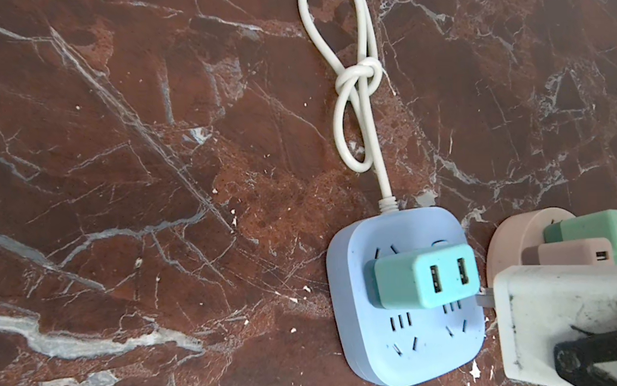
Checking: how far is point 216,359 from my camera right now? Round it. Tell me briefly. Somewhere near 21 cm.
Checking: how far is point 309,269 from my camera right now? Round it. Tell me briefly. Somewhere near 25 cm.
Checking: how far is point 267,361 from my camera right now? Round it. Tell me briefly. Somewhere near 23 cm.
